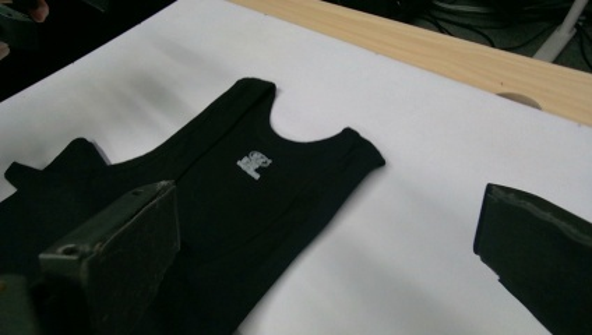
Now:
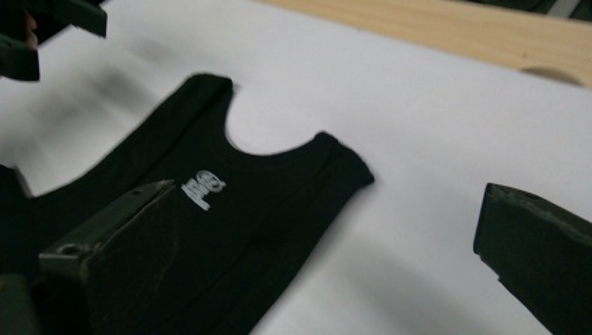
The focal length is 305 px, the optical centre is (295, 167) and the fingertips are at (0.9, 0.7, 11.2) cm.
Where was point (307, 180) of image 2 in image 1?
[336, 161]
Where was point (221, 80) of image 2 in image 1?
[266, 84]
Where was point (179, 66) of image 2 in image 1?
[229, 72]
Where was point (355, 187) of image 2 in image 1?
[371, 167]
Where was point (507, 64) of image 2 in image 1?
[488, 89]
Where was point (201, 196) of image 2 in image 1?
[253, 169]
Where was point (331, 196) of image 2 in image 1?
[353, 172]
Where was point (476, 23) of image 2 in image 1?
[468, 55]
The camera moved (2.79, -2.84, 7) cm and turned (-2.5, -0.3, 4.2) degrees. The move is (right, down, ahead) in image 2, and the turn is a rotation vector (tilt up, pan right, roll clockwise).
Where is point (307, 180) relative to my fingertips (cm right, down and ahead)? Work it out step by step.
In image 1: (336, 161)
Lens distortion: small
Corrected for the turn = (336, 161) rotated by (2.5, 0.3, -4.2) degrees = (337, 145)
Shift in y = 145 − 180 = -35 px
Pixels from centre = 145 − 167 = -22 px
Depth = (focal length × move down − pixels from centre × move ahead) / shift = (305 × (-2.84) − (-22) × 7) / (-35) = (-866.2 − (-154)) / (-35) = -712.2 / (-35) = 20.3 cm
Right of the camera = (x − centre x) × depth / focal length = (307 − 295) × 20.3 / 305 = 0.8 cm
Down from the camera = (y − centre y) × depth / focal length = (180 − 167) × 20.3 / 305 = 0.9 cm
From the fingertips = (right, down, depth) − fingertips = (0.8, 0.9, 20.3) − (0.9, 0.7, 11.2) = (-0.1, 0.2, 9.1) cm
Between the fingers? no
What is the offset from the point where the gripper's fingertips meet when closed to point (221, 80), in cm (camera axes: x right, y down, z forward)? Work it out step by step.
In image 1: (266, 84)
Lens distortion: small
Corrected for the turn = (266, 84) rotated by (2.5, 0.3, -4.2) degrees = (261, 72)
Shift in x = 261 − 221 = 40 px
Pixels from centre = 261 − 295 = -34 px
Depth = (focal length × move right − pixels from centre × move ahead) / shift = (305 × 2.79 − (-34) × 7) / 40 = (850.95 − (-238)) / 40 = 1088.95 / 40 = 27.2 cm
Right of the camera = (x − centre x) × depth / focal length = (221 − 295) × 27.2 / 305 = -6.6 cm
Down from the camera = (y − centre y) × depth / focal length = (80 − 167) × 27.2 / 305 = -7.8 cm
From the fingertips = (right, down, depth) − fingertips = (-6.6, -7.8, 27.2) − (0.9, 0.7, 11.2) = (-7.5, -8.5, 16.0) cm
Between the fingers? no
